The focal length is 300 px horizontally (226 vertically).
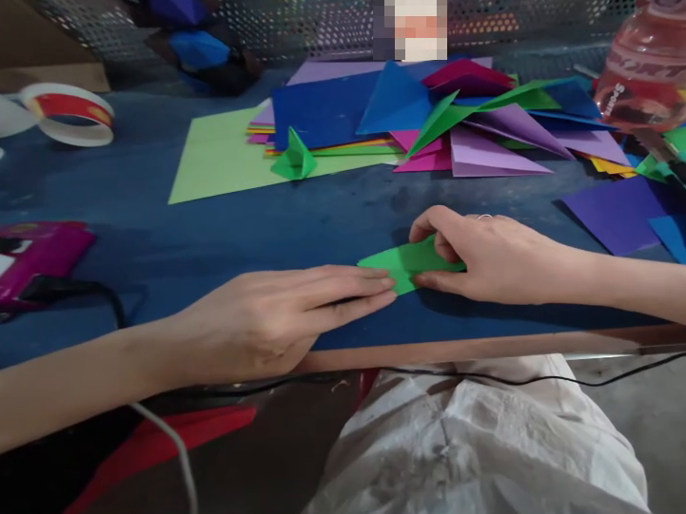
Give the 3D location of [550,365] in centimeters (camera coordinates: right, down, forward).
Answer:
(28.2, 20.8, 36.1)

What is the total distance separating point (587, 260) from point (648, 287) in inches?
1.34

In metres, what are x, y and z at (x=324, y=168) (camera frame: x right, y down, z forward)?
(-0.019, -0.131, 0.353)

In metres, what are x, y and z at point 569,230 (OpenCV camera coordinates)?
(0.189, -0.028, 0.208)

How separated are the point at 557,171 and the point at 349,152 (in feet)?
0.755

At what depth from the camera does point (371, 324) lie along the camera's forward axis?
22.9 centimetres

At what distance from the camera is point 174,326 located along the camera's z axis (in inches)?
8.78

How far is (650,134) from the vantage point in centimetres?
20.1

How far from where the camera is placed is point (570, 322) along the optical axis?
0.177 meters

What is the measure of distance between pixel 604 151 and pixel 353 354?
334mm

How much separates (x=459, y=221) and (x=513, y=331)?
0.113m

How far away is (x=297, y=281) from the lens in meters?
0.211

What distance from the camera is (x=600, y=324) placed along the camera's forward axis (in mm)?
167

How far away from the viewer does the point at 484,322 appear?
20.1 cm

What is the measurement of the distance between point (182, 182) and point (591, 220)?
0.429 m

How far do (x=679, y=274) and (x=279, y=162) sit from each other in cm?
38.1

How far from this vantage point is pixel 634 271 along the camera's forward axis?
0.378ft

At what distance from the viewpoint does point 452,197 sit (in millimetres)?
272
